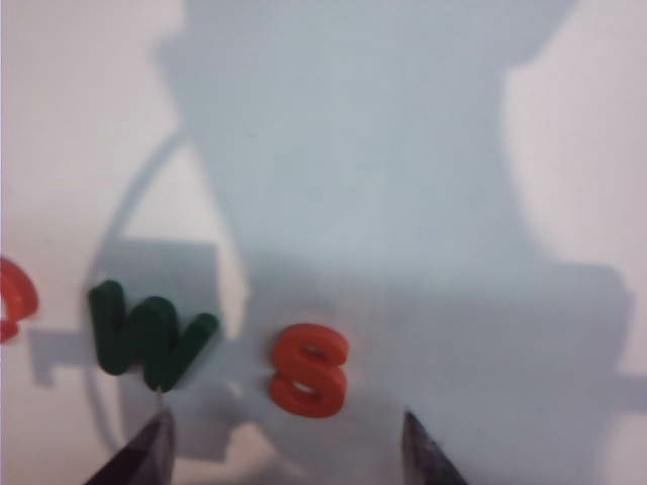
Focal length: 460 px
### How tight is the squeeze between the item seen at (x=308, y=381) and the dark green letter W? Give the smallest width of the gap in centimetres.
1.6 centimetres

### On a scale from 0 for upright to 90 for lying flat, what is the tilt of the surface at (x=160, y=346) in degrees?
86°

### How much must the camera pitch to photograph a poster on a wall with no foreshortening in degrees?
74°

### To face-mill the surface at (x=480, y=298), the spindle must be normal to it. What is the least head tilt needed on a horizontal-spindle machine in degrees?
90°

